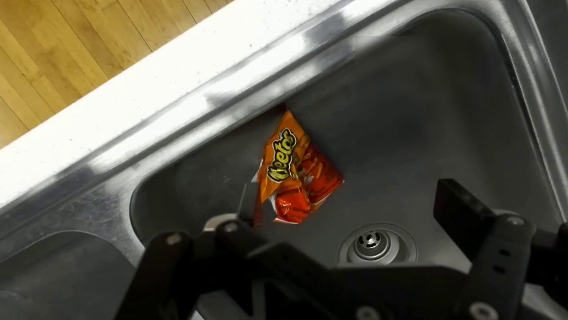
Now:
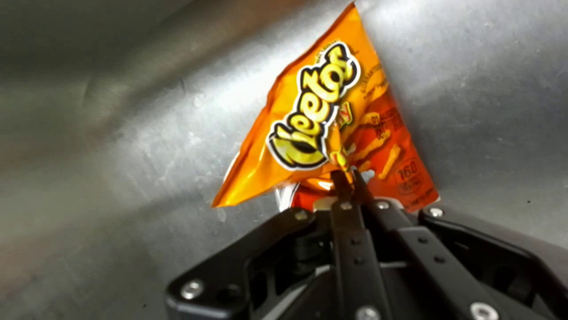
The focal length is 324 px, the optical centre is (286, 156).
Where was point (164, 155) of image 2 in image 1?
[210, 189]
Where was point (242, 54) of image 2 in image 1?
[251, 135]
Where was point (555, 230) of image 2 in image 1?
[397, 197]
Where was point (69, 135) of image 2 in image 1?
[168, 189]
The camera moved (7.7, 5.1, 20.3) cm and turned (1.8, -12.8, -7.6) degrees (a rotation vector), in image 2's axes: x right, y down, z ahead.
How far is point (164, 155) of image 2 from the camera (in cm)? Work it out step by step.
Same point in image 1: (210, 189)
Lens distortion: small
Without the rotation = (210, 189) rotated by (-1.8, 12.8, 7.6) degrees = (279, 193)
Shift in x = 279 - 164 = 115 px
Pixels from centre = 279 - 286 = -7 px
Depth = (focal length * move right - pixels from centre * move ahead) / shift = (324 * 7.7 - (-7) * 20.3) / 115 = (2494.8 - (-142.1)) / 115 = 2636.9 / 115 = 22.9 cm
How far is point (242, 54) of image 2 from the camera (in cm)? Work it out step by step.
Same point in image 1: (251, 135)
Lens distortion: small
Without the rotation = (251, 135) rotated by (-1.8, 12.8, 7.6) degrees = (326, 146)
Shift in y = 146 - 54 = 92 px
Pixels from centre = 146 - 156 = -10 px
Depth = (focal length * move down - pixels from centre * move ahead) / shift = (324 * 5.1 - (-10) * 20.3) / 92 = (1652.4 - (-203)) / 92 = 1855.4 / 92 = 20.2 cm
